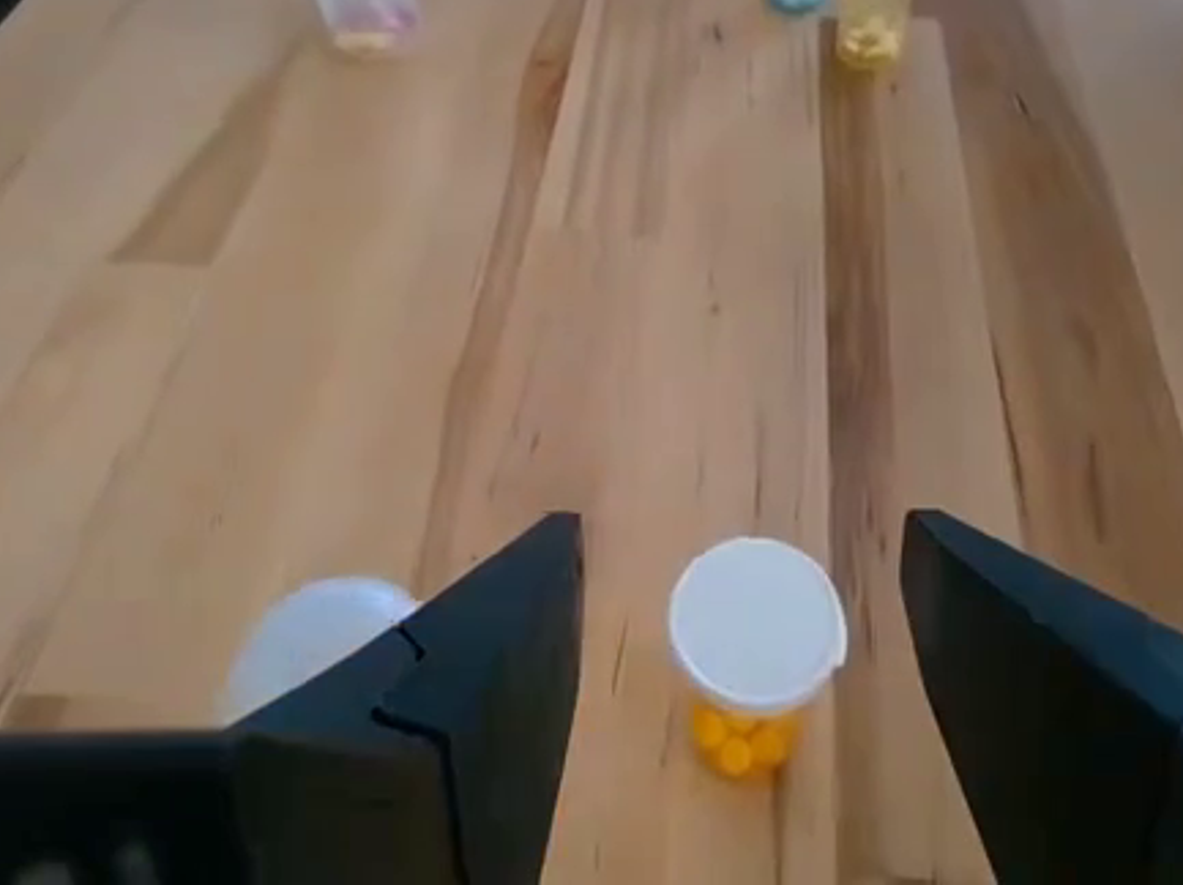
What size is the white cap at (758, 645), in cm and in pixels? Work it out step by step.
Physical size ≈ 2.6 cm
Endpoints: (758, 539), (758, 714)
Size in pixels = 714 - 539 = 175 px
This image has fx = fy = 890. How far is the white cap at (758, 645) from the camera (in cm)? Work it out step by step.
Distance = focal length · physical size / size in pixels = 890 · 2.6 / 175 = 13.2 cm
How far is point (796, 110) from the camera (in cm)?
29.4
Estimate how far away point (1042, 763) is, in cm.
7.5
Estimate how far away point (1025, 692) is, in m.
0.078
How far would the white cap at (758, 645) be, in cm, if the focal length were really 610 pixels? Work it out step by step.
Distance = focal length · physical size / size in pixels = 610 · 2.6 / 175 = 9.1 cm
